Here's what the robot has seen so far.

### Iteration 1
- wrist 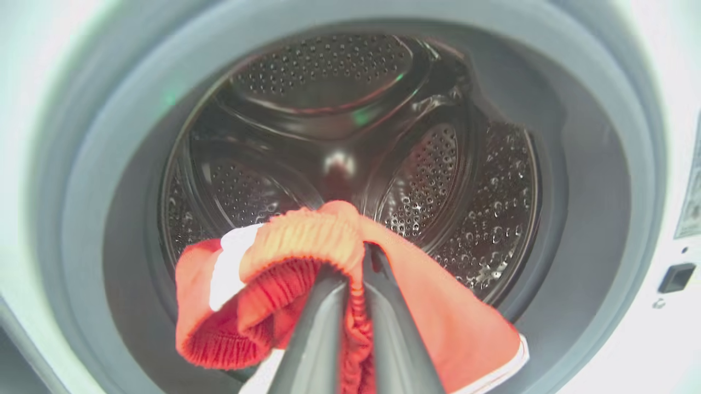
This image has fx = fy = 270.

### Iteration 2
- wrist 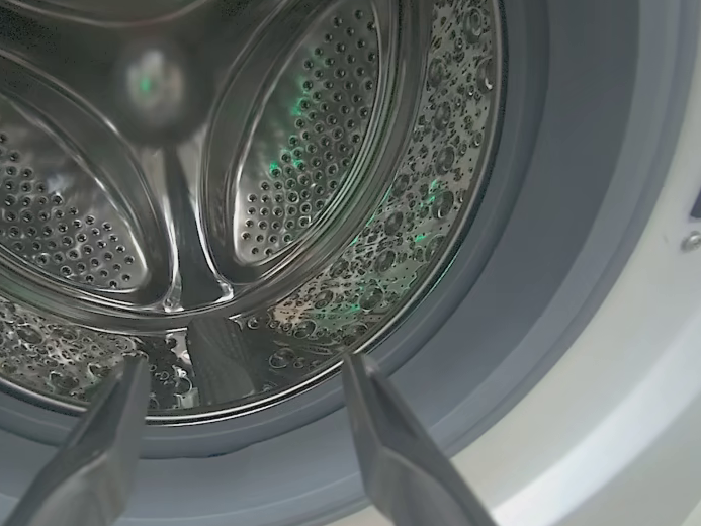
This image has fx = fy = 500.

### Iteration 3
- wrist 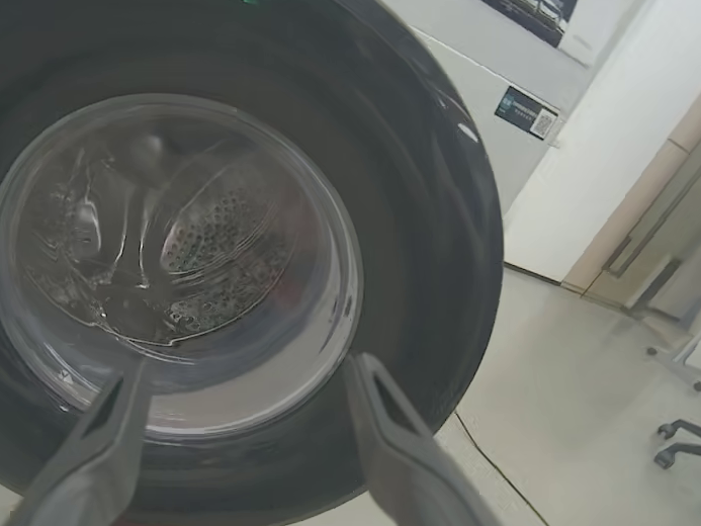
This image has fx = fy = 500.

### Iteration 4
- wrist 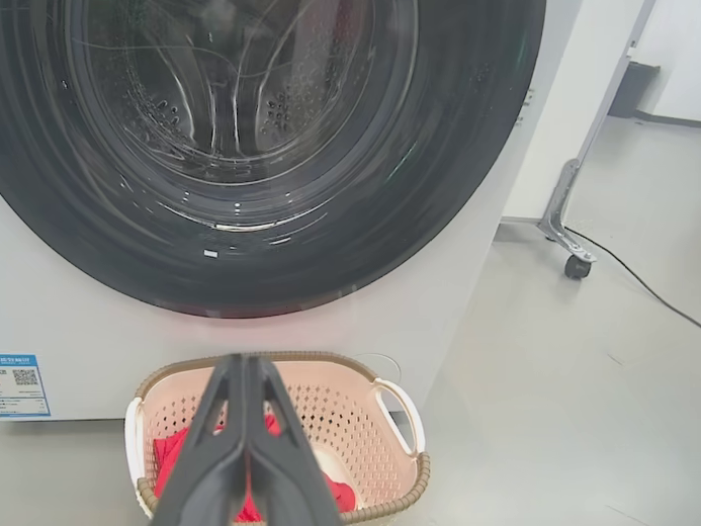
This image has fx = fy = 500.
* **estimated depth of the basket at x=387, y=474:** 52.3 cm
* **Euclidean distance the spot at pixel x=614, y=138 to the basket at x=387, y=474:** 263.7 cm
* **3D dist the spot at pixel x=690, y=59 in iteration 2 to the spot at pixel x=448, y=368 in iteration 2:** 13.6 cm
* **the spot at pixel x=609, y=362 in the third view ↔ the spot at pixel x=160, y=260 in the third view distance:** 285.6 cm
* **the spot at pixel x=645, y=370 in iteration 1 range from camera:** 16.7 cm
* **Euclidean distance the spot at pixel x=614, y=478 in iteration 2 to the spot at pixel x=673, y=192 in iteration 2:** 14.2 cm
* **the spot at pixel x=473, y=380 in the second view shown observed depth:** 22.2 cm
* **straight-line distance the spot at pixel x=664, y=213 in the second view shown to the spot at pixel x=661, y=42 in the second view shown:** 6.8 cm
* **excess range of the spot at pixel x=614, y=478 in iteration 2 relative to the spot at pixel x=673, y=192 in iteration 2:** 5.7 cm
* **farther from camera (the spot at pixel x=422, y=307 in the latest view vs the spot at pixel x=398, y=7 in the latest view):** the spot at pixel x=422, y=307 in the latest view
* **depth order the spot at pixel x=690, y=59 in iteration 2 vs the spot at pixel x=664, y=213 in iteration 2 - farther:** the spot at pixel x=664, y=213 in iteration 2
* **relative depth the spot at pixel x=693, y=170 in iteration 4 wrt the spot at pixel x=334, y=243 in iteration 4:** 193.5 cm
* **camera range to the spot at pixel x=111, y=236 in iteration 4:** 41.5 cm
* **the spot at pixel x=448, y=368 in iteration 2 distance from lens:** 23.0 cm
